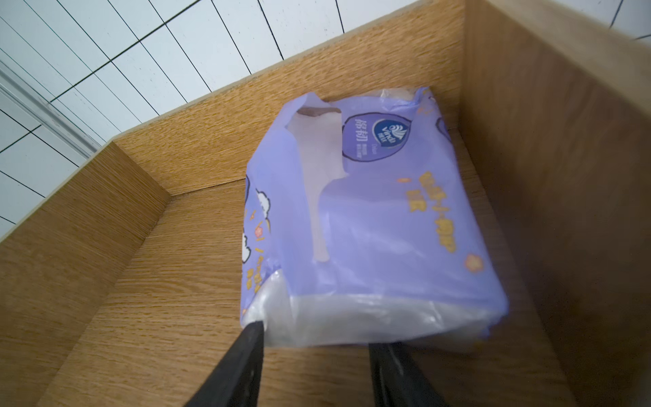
To bring the tool in line with the purple tissue pack at [370, 217], nudge it right.
Depth-wise, along the approach, the purple tissue pack at [370, 217] lies in front of the fingers by 0.9 cm.
To line the gripper up with the purple tissue pack at [370, 217] in its own frame, it must move 4.7 cm up.
